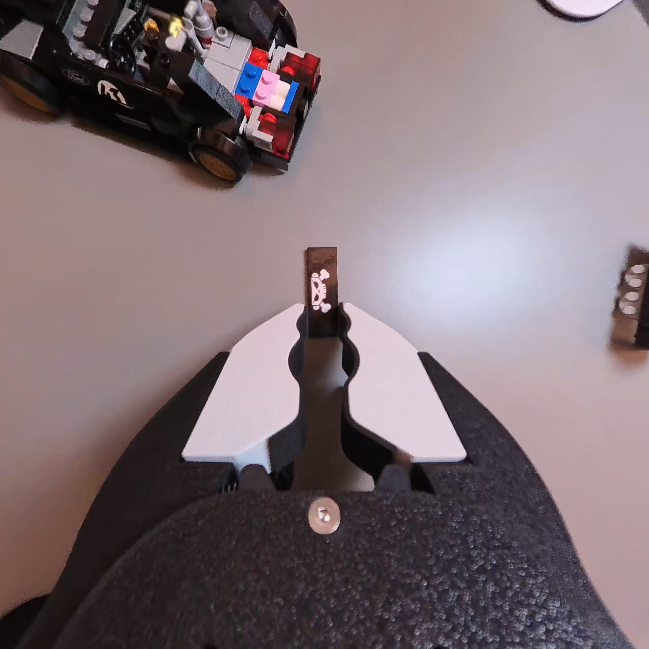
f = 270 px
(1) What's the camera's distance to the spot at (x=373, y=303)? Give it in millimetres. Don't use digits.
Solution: one hundred fifty millimetres
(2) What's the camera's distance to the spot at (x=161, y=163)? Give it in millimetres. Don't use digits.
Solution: one hundred forty-six millimetres
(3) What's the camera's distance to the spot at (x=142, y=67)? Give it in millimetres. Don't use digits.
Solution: one hundred twenty-seven millimetres
